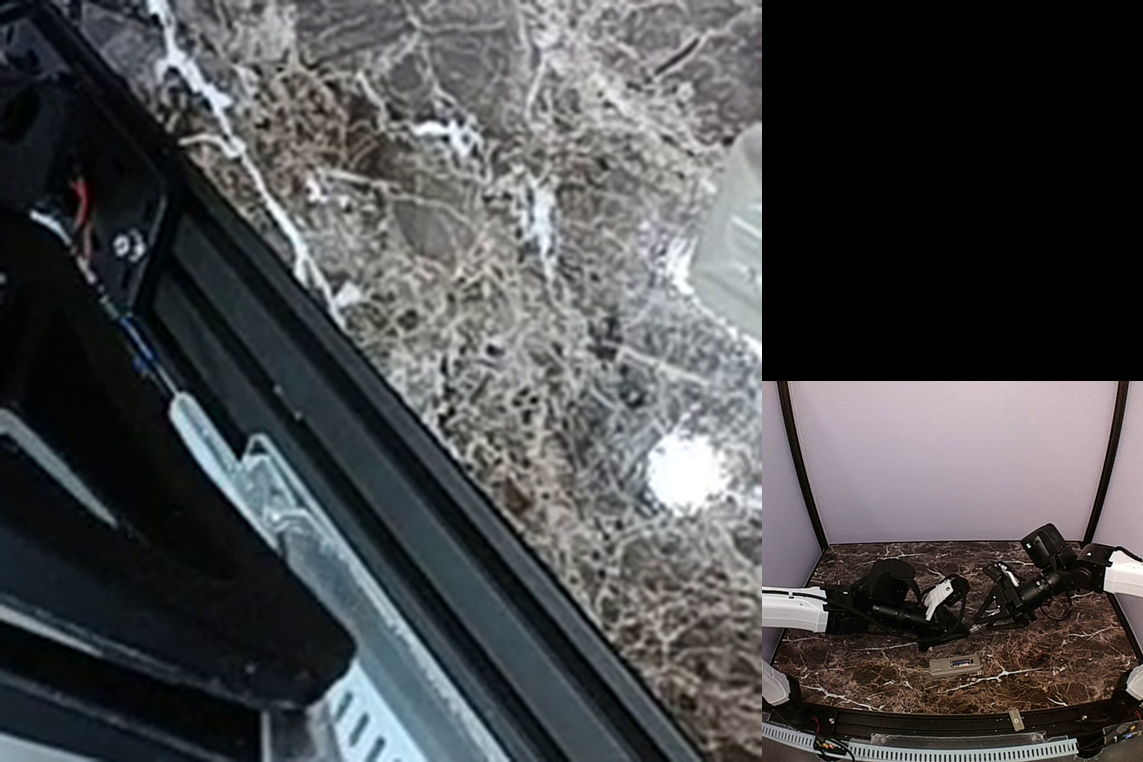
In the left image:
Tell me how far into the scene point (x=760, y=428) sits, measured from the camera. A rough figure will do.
approx. 298 millimeters
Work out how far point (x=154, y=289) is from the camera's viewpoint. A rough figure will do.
approx. 518 millimeters
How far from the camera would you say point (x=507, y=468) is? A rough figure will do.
approx. 367 millimeters
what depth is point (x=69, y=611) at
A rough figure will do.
approx. 115 millimeters
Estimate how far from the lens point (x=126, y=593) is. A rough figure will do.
approx. 116 millimeters
